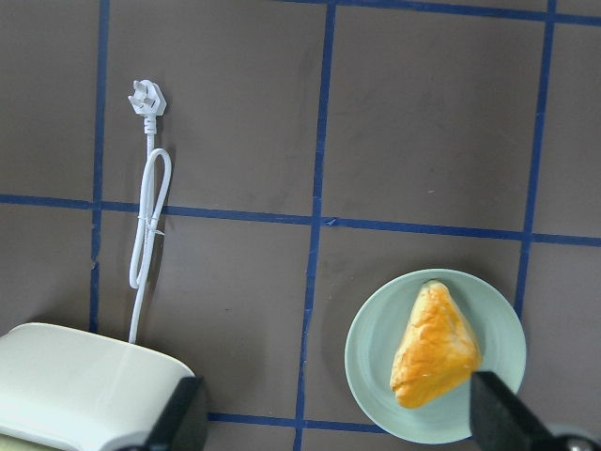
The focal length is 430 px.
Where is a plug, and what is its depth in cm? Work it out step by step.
Pixel: (146, 101)
Edges: (146, 80), (146, 116)
Apparent size = 116 - 80 = 36 px
Physical size ≈ 3.8 cm
Distance = focal length * physical size / apparent size = 430 * 3.8 / 36 = 45.4 cm
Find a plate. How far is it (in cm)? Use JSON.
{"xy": [441, 422], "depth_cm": 49.7}
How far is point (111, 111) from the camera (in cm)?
47.6
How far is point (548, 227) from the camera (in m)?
0.49
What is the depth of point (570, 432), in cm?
50.8
